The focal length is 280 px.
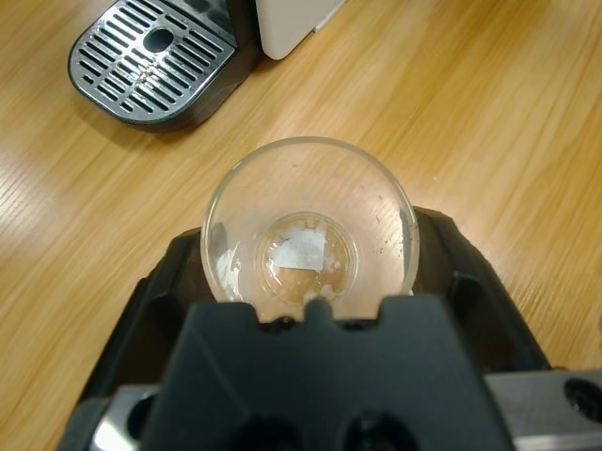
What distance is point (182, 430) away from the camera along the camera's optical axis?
4.2 cm

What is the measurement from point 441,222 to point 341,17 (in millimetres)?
191

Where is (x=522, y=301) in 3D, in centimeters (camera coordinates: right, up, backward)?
(13.7, -3.7, -17.6)

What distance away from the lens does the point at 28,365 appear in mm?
154

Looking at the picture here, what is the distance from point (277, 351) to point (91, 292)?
0.543ft

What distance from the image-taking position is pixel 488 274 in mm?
79

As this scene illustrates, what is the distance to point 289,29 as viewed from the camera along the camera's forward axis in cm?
17.4

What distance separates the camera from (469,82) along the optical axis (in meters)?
0.200

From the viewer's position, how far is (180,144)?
0.593 feet

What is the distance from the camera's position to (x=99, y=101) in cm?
15.5

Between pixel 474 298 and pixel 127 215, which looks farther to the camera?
pixel 127 215

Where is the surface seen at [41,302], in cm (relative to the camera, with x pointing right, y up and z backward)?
(-15.5, -3.4, -16.0)

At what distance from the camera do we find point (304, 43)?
0.649 feet

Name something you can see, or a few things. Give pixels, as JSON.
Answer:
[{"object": "glass", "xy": [309, 231]}]

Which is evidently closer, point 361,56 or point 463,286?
point 463,286

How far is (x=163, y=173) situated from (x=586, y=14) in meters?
0.368

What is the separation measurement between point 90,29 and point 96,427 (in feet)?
0.712

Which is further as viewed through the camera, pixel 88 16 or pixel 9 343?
pixel 88 16
